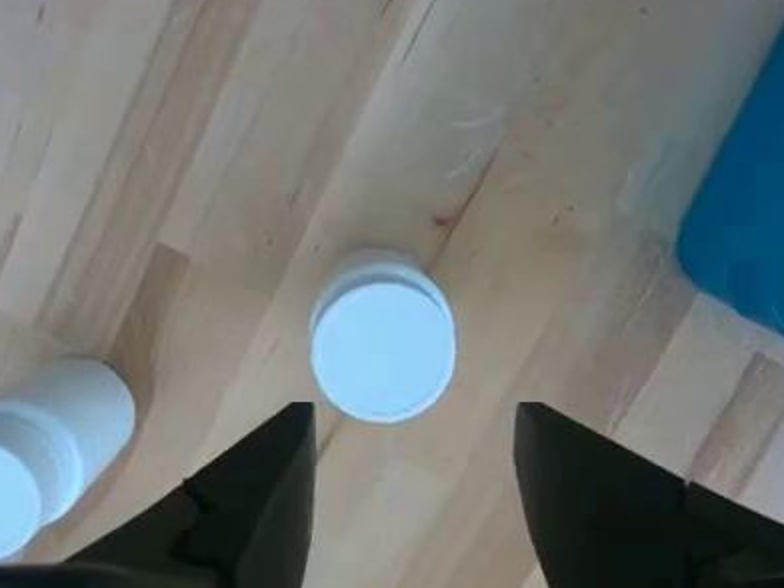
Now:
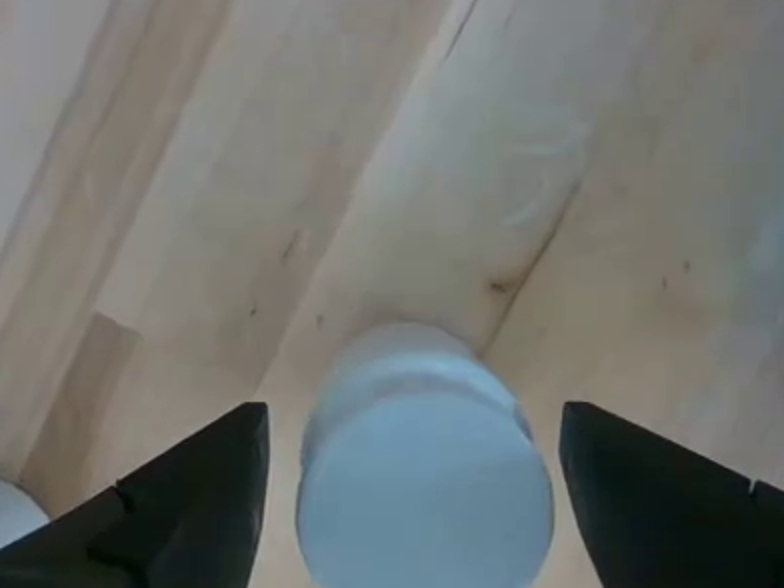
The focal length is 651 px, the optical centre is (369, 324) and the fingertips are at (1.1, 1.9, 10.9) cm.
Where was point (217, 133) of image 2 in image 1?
[242, 114]
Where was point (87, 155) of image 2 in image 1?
[149, 131]
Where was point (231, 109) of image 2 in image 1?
[252, 97]
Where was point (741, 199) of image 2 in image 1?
[608, 161]
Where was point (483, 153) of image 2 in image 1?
[430, 128]
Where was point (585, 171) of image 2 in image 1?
[502, 141]
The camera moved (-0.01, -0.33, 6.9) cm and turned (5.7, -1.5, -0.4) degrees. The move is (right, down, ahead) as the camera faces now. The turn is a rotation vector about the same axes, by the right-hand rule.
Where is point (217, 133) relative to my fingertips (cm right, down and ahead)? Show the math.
Match in image 1: (242, 114)
Lens distortion: small
Corrected for the turn = (242, 114) rotated by (-5.7, 1.5, 0.4) degrees = (264, 184)
Parallax in y = 184 − 133 = 51 px
Pixels from centre = 184 − 324 = -140 px
Depth = (focal length × move down − pixels from centre × move ahead) ÷ parallax = (651 × (-0.33) − (-140) × 6.9) ÷ 51 = (-214.83 − (-966)) ÷ 51 = 751.17 ÷ 51 = 14.7 cm
Right of the camera = (x − centre x) × depth ÷ focal length = (217 − 369) × 14.7 ÷ 651 = -3.4 cm
Down from the camera = (y − centre y) × depth ÷ focal length = (133 − 324) × 14.7 ÷ 651 = -4.3 cm
From the fingertips = (right, down, depth) − fingertips = (-3.4, -4.3, 14.7) − (1.1, 1.9, 10.9) = (-4.5, -6.2, 3.8) cm
If I closed now, would that point be between the fingertips? no
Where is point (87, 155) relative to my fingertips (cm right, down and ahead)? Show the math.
Match in image 1: (149, 131)
Lens distortion: small
Corrected for the turn = (149, 131) rotated by (-5.7, 1.5, 0.4) degrees = (174, 200)
Parallax in x = 174 − 87 = 87 px
Pixels from centre = 174 − 369 = -195 px
Depth = (focal length × move right − pixels from centre × move ahead) ÷ parallax = (651 × (-0.01) − (-195) × 6.9) ÷ 87 = (-6.51 − (-1345.5)) ÷ 87 = 1338.99 ÷ 87 = 15.4 cm
Right of the camera = (x − centre x) × depth ÷ focal length = (87 − 369) × 15.4 ÷ 651 = -6.7 cm
Down from the camera = (y − centre y) × depth ÷ focal length = (155 − 324) × 15.4 ÷ 651 = -4.0 cm
From the fingertips = (right, down, depth) − fingertips = (-6.7, -4.0, 15.4) − (1.1, 1.9, 10.9) = (-7.8, -5.9, 4.5) cm
If I closed now, would that point be between the fingertips? no
